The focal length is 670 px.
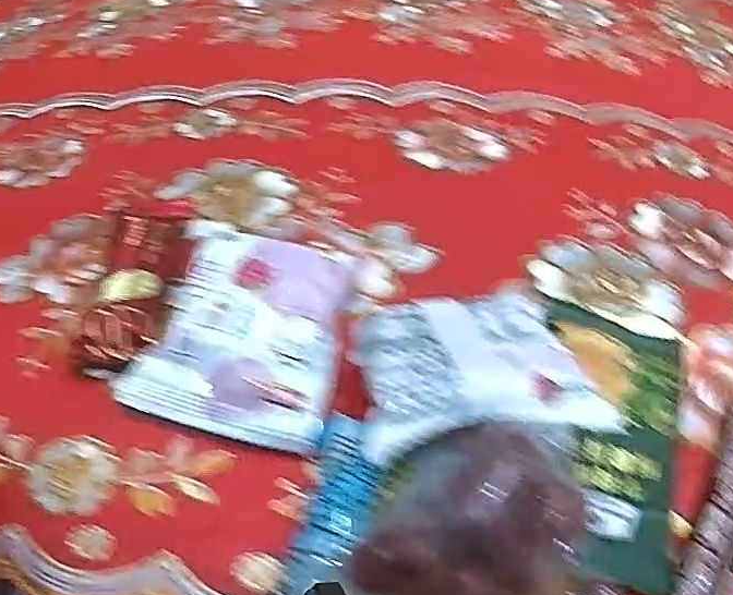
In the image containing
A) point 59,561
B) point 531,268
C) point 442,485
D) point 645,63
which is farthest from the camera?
point 645,63

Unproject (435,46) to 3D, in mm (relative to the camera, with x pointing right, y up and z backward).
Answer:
(48, 148, -379)

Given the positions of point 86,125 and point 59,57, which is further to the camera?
point 59,57

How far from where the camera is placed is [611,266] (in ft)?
0.834

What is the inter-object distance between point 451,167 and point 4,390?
8.10 inches

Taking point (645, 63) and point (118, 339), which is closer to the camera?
point (118, 339)

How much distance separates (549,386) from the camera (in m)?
0.166

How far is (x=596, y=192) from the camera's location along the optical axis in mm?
286

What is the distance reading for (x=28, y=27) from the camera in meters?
0.453

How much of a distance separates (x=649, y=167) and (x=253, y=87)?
205mm

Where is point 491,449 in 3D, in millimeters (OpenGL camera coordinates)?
(27, -30, -138)

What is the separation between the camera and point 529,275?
249mm

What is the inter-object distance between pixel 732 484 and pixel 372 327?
12.2cm

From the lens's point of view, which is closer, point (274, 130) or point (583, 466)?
point (583, 466)

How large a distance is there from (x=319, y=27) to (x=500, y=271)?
229 mm

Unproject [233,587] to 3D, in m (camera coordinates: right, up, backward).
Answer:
(-0.034, -0.078, -0.166)

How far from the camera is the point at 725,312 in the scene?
0.789ft

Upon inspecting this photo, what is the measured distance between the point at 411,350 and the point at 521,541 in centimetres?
6.2

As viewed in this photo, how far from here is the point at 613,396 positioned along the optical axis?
0.201 m

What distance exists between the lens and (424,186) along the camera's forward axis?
0.935 feet

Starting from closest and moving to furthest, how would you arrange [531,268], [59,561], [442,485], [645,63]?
[442,485] < [59,561] < [531,268] < [645,63]

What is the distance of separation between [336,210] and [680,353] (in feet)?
0.469

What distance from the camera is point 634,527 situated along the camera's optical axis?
17.0 centimetres
